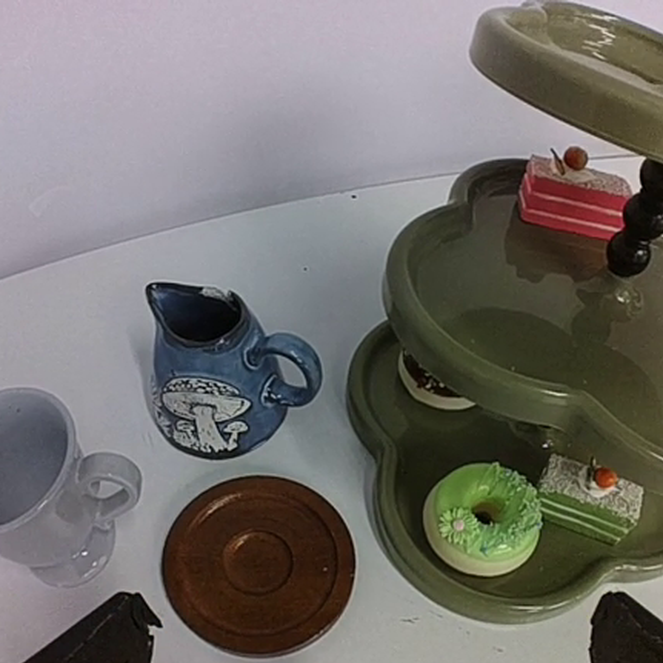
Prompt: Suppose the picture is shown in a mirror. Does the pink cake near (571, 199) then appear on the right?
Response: No.

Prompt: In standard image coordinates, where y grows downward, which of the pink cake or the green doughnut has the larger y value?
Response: The green doughnut.

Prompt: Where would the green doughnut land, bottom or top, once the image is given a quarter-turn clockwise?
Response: Bottom.

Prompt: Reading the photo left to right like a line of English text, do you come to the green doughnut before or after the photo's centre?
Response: After.

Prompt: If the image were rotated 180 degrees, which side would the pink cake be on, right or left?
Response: Left.

